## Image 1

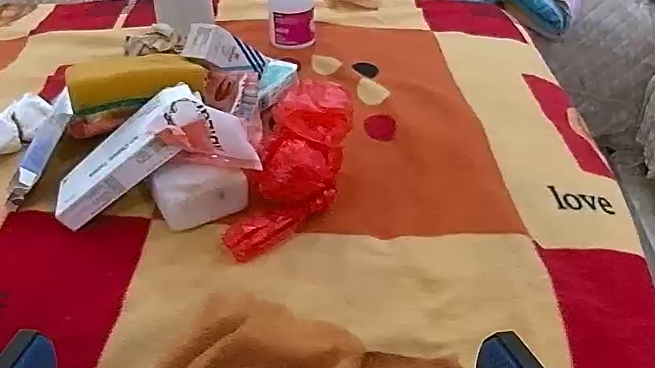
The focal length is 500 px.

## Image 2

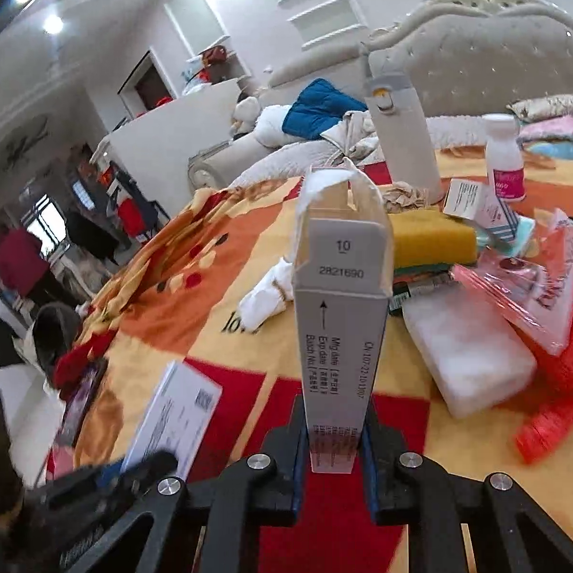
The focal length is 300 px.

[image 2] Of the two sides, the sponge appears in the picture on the right.
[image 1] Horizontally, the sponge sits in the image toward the left.
